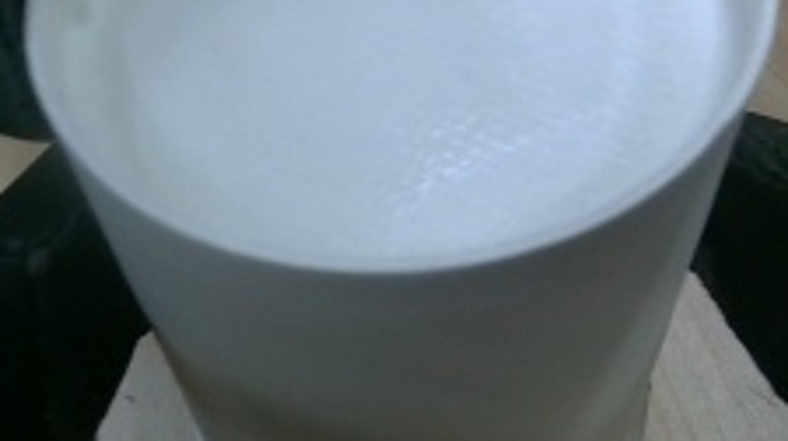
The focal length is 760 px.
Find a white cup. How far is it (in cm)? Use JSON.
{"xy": [397, 54], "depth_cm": 6.3}
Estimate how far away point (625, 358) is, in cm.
7.3
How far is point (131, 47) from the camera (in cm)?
6.5
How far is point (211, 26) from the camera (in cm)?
6.6
